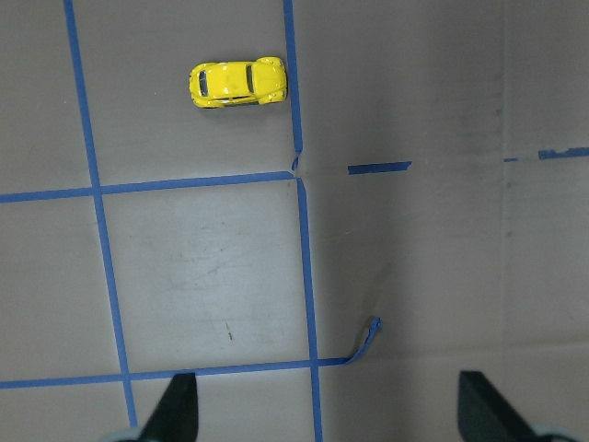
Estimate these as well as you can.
What is the lateral distance, with direction, from the gripper tips to the yellow beetle car?
Options: 8.2 cm to the left | 8.2 cm to the right
8.2 cm to the left
Approach-axis distance from fingertips to the yellow beetle car, please.
Options: 76.0 cm | 119.7 cm | 30.7 cm | 48.3 cm
30.7 cm
Check the wrist cam and decide if the hand goes up or down to aim at the yellow beetle car.
Options: down | up
up
